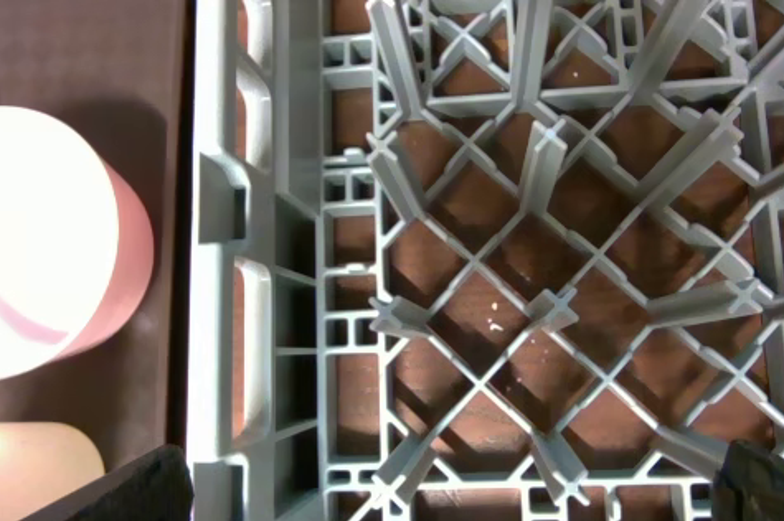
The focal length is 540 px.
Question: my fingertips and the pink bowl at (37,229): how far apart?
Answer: 284 mm

